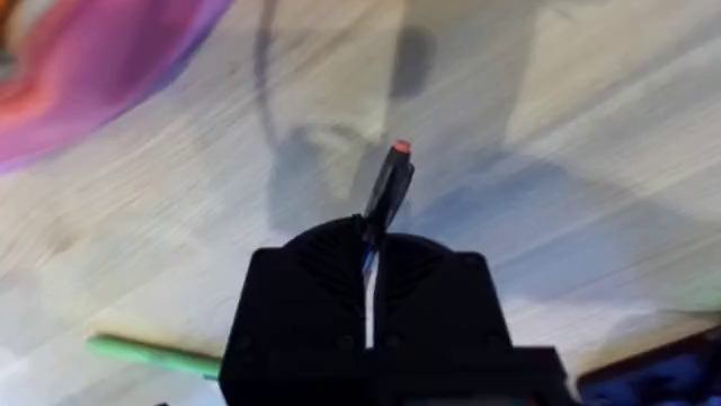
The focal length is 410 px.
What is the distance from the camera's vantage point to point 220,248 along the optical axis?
0.25 metres

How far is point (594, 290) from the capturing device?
0.23 metres

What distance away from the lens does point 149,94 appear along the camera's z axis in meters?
0.21

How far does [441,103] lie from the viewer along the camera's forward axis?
0.662 ft

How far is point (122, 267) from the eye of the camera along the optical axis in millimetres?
266

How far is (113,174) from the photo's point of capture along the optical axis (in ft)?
0.78

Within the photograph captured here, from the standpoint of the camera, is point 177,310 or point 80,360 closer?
point 177,310

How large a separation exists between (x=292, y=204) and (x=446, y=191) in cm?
8.6

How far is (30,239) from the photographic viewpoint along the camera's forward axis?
265mm

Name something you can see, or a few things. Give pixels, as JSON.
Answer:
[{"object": "black pen", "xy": [390, 184]}]

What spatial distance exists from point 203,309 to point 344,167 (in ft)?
0.47

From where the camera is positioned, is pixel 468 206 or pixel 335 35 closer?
pixel 335 35

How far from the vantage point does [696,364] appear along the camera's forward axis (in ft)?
0.78

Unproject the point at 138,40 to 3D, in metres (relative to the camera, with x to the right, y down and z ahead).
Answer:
(-0.084, -0.058, 0.153)

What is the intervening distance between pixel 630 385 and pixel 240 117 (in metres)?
0.27

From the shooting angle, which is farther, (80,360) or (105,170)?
(80,360)

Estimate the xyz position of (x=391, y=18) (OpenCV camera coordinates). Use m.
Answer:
(0.012, -0.081, 0.188)

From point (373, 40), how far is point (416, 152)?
0.194ft
